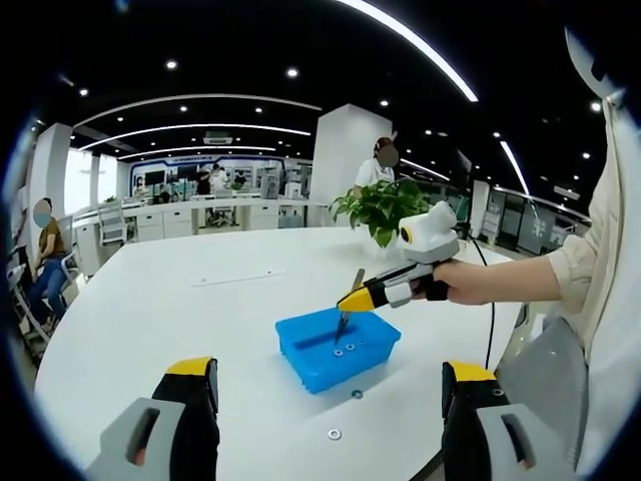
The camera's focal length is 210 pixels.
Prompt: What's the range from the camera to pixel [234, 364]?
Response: 0.270m

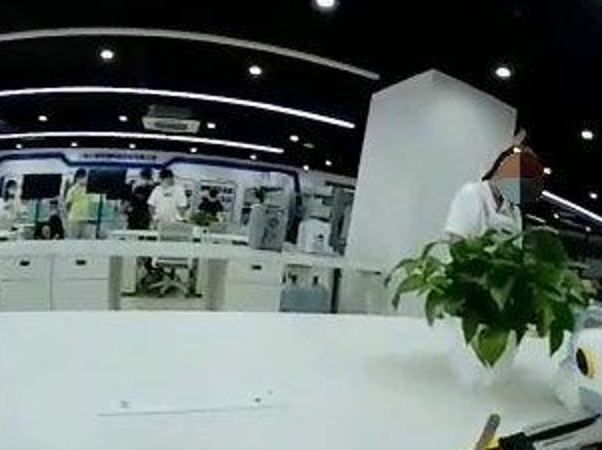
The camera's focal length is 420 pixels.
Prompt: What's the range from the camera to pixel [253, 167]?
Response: 6.004m

